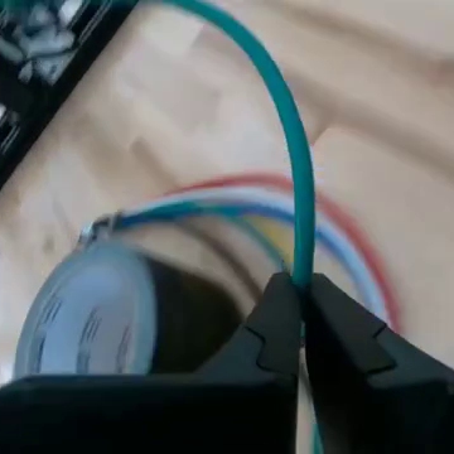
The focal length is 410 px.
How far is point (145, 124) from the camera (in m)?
0.357
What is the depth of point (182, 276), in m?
0.210
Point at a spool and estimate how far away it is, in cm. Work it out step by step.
Pixel: (102, 300)
Edges: (30, 309), (234, 303)
Span in pixels = √((234 − 30)² + (309 − 303)²) = 204 px
True span ≈ 11.2 cm
Depth = focal length × true span ÷ span in pixels = 410 × 11.2 ÷ 204 = 22.5 cm
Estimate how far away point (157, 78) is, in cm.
37.2
